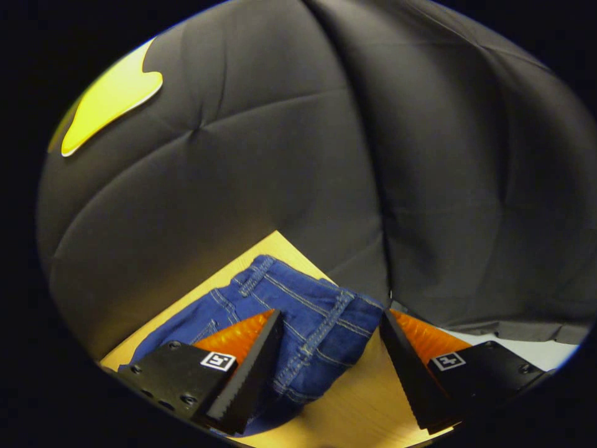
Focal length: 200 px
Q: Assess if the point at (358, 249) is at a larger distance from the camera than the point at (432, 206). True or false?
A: True.
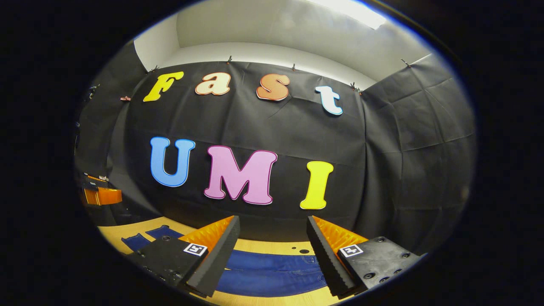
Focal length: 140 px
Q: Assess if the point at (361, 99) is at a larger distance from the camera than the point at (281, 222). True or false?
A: True.
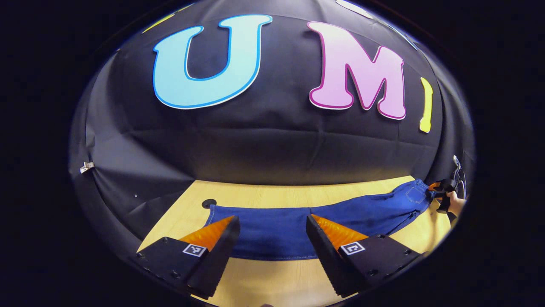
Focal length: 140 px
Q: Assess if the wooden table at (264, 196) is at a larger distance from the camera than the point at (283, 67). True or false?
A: True.
